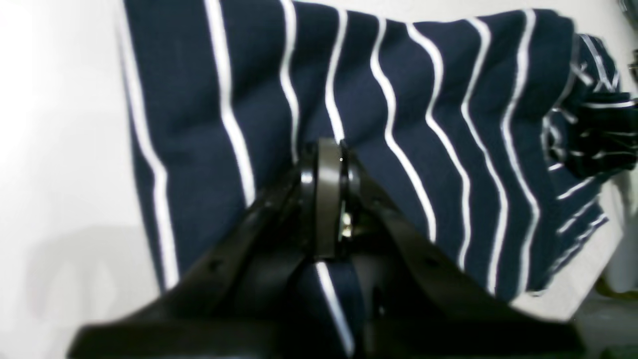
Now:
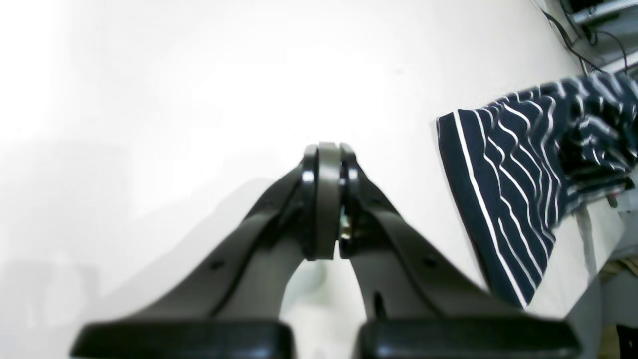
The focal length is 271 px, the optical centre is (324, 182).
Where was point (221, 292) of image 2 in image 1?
on the gripper
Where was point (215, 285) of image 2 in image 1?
on the gripper
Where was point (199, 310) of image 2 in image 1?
on the gripper
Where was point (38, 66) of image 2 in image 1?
out of view
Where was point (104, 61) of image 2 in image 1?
out of view
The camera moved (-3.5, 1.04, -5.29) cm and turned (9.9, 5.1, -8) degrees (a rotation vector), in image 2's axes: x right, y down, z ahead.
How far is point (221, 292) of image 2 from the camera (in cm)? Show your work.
In image 1: it moves with the camera, so can't triangulate
Estimated depth ≈ 5.5 cm
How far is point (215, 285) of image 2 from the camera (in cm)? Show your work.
In image 1: it moves with the camera, so can't triangulate
Estimated depth ≈ 5.7 cm
